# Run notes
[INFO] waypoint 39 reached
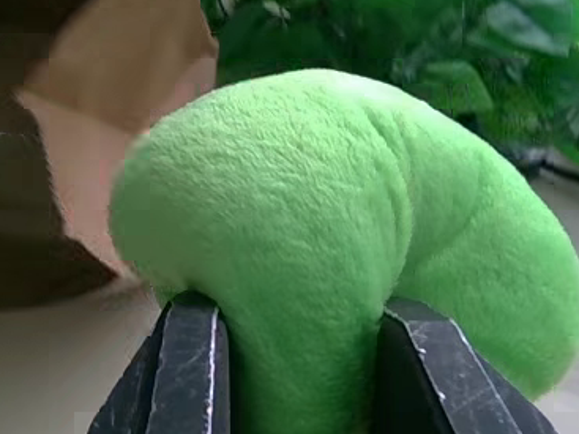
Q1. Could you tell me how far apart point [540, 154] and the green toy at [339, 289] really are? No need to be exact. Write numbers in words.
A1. thirty-three centimetres

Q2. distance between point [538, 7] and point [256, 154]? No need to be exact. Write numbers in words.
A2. thirty centimetres

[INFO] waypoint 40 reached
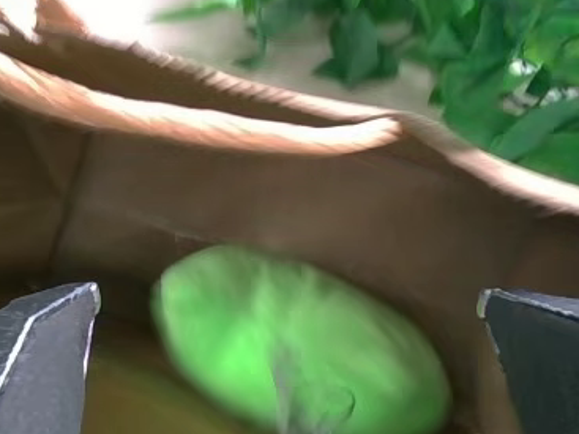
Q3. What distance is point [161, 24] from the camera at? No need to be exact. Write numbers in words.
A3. forty-two centimetres

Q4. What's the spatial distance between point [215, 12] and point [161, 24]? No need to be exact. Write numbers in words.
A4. four centimetres

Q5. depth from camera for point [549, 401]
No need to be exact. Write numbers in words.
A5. eight centimetres

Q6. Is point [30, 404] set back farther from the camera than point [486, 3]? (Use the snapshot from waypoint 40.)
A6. no

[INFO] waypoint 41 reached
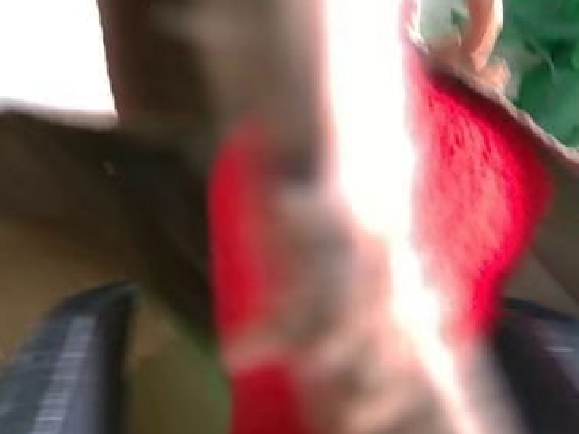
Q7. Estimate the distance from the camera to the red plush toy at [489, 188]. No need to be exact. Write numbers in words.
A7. eight centimetres

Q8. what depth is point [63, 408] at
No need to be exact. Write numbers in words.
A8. six centimetres

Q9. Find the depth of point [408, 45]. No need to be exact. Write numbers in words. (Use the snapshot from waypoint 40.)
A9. thirty-six centimetres

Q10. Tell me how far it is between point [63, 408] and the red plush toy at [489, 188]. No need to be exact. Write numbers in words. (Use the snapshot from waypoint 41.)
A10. six centimetres

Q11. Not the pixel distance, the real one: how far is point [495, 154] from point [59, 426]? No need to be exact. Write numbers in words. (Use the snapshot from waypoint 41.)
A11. six centimetres

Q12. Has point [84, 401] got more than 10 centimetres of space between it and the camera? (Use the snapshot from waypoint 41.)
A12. no

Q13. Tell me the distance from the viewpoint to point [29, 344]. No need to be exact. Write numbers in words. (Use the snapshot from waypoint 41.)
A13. seven centimetres

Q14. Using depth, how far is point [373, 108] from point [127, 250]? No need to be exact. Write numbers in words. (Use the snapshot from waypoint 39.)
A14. five centimetres

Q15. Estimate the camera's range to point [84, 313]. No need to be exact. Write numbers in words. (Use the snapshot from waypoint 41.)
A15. eight centimetres

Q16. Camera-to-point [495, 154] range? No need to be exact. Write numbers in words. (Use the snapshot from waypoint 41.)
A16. eight centimetres

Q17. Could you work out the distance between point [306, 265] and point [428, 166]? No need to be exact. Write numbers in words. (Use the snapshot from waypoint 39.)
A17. three centimetres

